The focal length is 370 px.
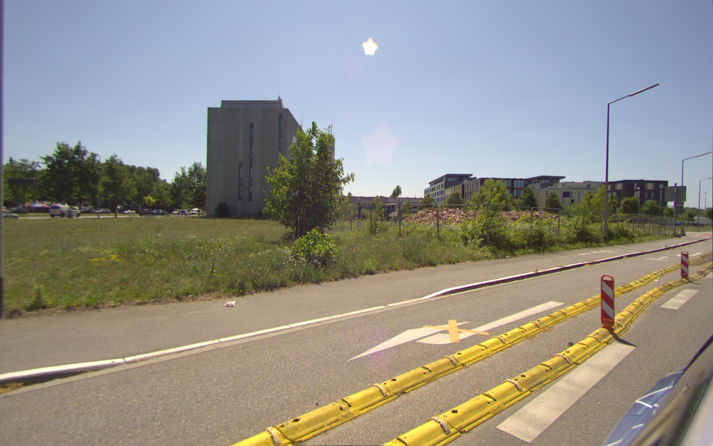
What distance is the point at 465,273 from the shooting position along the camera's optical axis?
9528mm

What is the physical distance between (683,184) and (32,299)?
159 ft

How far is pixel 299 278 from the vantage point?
801 centimetres

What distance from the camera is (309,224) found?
16.4 meters

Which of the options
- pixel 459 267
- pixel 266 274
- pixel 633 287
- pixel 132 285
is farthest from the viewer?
pixel 459 267

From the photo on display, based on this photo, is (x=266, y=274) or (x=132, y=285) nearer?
(x=132, y=285)

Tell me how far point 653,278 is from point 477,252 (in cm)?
476

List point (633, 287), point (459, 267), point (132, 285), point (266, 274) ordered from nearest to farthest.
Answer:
point (132, 285) → point (266, 274) → point (633, 287) → point (459, 267)

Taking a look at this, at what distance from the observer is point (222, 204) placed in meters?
76.6

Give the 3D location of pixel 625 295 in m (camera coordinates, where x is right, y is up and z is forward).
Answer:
(5.55, -1.49, 7.46)

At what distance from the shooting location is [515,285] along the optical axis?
840 centimetres

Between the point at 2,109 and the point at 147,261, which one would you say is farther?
the point at 147,261

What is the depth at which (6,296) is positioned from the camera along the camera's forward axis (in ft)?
17.4

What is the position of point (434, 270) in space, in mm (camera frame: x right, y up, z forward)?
(2239, -1340, 9949)

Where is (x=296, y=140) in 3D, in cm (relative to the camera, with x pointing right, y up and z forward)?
(-254, 343, 1683)

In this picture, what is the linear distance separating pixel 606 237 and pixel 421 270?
19.1 metres

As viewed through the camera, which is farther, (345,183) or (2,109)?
(345,183)

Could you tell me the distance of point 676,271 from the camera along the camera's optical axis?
1130 centimetres

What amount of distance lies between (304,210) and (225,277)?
9399 mm

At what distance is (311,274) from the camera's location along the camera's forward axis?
27.1 ft

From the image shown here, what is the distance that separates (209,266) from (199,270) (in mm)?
374

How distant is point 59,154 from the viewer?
167 feet

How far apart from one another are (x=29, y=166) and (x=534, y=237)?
92.7 metres
